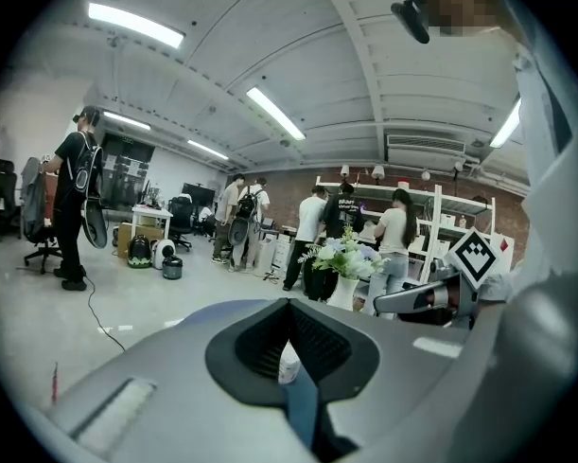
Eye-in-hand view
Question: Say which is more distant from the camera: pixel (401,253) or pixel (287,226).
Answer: That would be pixel (287,226).

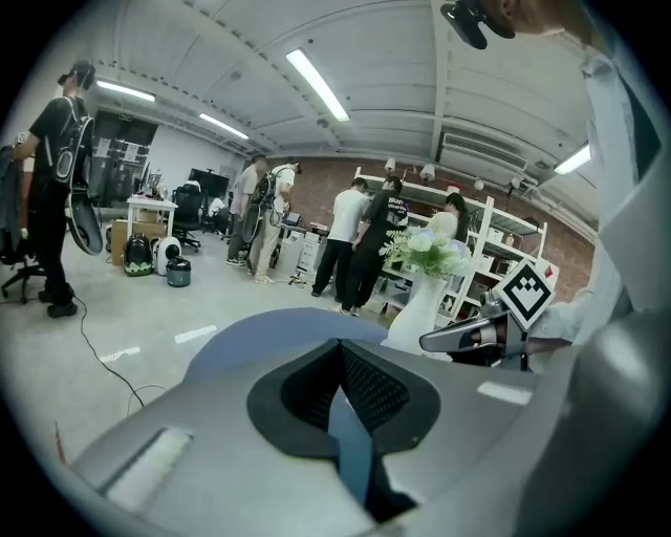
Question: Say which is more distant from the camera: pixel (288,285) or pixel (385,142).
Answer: That would be pixel (385,142).

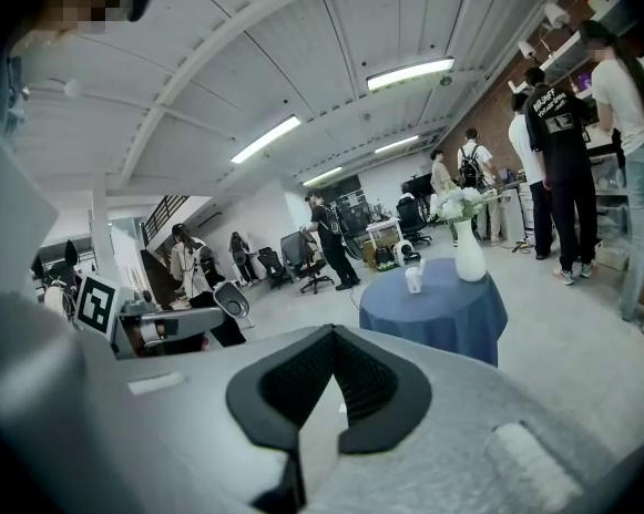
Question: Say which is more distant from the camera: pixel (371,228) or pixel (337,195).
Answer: That would be pixel (337,195).

